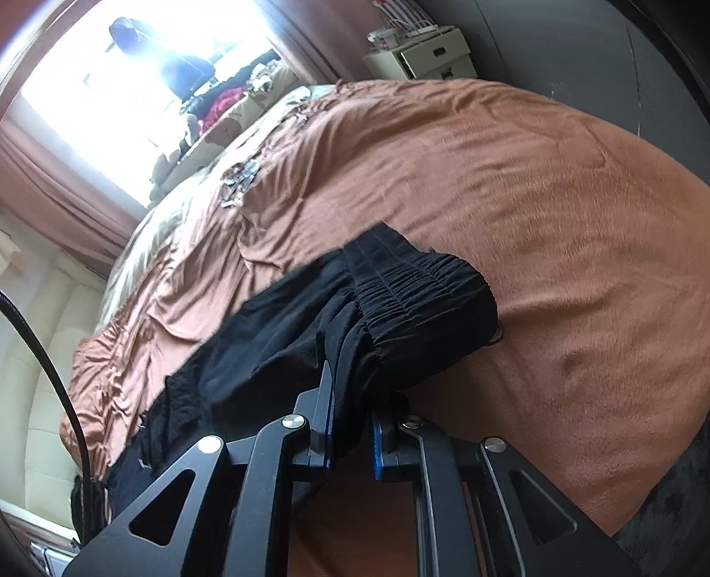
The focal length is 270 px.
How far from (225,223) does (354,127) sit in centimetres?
27.3

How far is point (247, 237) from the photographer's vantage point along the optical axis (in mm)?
388

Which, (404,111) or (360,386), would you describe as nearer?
(360,386)

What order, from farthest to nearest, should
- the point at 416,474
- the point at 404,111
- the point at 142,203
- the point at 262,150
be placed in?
the point at 142,203 > the point at 262,150 > the point at 404,111 > the point at 416,474

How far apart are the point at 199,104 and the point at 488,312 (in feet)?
6.012

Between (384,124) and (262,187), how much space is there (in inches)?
8.68

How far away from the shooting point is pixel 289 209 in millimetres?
352

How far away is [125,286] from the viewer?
0.880 metres

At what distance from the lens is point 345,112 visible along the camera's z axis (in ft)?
1.235

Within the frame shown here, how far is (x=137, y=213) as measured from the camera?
127.0 centimetres

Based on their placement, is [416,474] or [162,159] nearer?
[416,474]

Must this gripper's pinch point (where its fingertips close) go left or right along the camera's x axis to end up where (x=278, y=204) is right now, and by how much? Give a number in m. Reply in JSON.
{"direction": "left", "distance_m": 0.101}

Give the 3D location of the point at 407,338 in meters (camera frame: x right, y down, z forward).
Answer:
(0.019, 0.013, 0.093)

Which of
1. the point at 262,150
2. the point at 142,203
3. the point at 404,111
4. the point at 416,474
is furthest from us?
the point at 142,203

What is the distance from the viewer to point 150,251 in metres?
0.849

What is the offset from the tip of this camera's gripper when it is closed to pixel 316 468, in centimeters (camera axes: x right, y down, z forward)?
(-1.0, 0.7, -6.4)

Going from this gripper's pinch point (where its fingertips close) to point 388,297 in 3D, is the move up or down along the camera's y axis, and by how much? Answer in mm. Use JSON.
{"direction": "up", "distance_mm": 38}

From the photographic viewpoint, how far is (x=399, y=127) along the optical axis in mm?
311

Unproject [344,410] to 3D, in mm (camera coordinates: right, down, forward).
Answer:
(-2, 38, 94)

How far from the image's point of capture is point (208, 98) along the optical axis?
1.186m

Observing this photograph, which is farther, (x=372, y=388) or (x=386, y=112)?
(x=386, y=112)

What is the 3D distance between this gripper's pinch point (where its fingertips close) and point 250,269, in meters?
0.235

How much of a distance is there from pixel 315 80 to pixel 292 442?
4.933 feet

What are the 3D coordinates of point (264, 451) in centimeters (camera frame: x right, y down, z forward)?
(-2.2, 3.9, 6.4)

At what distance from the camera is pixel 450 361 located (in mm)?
93

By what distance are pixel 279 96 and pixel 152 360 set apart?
1391mm

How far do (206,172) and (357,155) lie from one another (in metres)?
1.048
